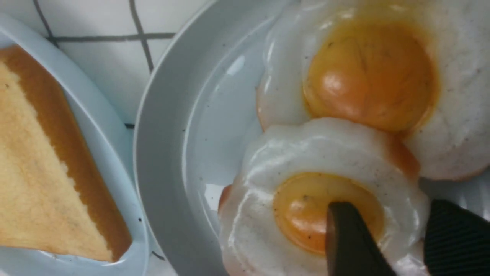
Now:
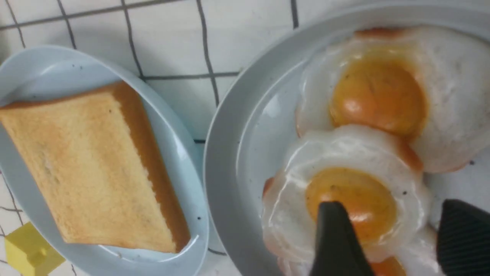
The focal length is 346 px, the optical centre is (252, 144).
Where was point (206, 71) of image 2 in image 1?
[134, 31]
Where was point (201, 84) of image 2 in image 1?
[129, 49]
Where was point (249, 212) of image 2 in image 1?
[202, 214]
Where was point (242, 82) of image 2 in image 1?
[182, 47]
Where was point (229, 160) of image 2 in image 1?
[173, 152]
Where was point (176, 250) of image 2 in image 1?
[113, 259]
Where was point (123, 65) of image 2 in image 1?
[25, 22]
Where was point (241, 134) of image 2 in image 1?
[187, 118]
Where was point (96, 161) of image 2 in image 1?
[0, 152]
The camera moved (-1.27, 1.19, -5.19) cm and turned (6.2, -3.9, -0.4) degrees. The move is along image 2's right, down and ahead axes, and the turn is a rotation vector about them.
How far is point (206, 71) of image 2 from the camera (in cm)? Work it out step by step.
In image 1: (134, 31)
Lens distortion: small
With the camera's turn undone = (134, 31) rotated by (-6.2, 3.9, 0.4) degrees = (163, 72)
Parallax in x = 163 − 206 = -43 px
Pixels from centre = 163 − 252 = -89 px
Depth = (focal length × move right − pixels from centre × move ahead) / parallax = (346 × (-1.27) − (-89) × (-5.19)) / (-43) = (-439.42 − 461.91) / (-43) = -901.33 / (-43) = 21.0 cm
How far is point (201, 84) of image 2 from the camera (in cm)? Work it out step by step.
In image 1: (129, 49)
Lens distortion: small
With the camera's turn undone = (129, 49) rotated by (-6.2, 3.9, 0.4) degrees = (158, 89)
Parallax in x = 158 − 201 = -43 px
Pixels from centre = 158 − 252 = -94 px
Depth = (focal length × move right − pixels from centre × move ahead) / parallax = (346 × (-1.27) − (-94) × (-5.19)) / (-43) = (-439.42 − 487.86) / (-43) = -927.28 / (-43) = 21.6 cm
